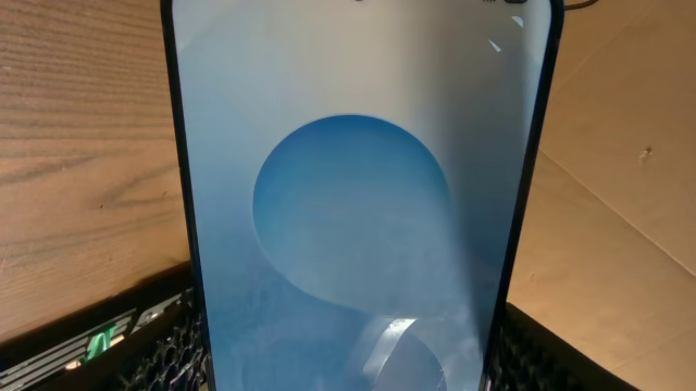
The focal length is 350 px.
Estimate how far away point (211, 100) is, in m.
0.068
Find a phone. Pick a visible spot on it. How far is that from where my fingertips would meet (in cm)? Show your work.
Where the fingertips would meet: at (347, 321), depth ~ 9.5 cm
Phone: at (359, 104), depth ~ 6.8 cm
Ahead = object depth - fingertip depth = 6.8 - 9.5 = -2.7 cm
Right of the fingertips ~ 0.3 cm
Down from the fingertips ~ -5.1 cm
Distance = sqrt(ahead**2 + right**2 + down**2) = sqrt((-2.7)**2 + 0.3**2 + (-5.1)**2) = 5.8 cm
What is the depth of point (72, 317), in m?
0.315
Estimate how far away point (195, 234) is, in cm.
7.8
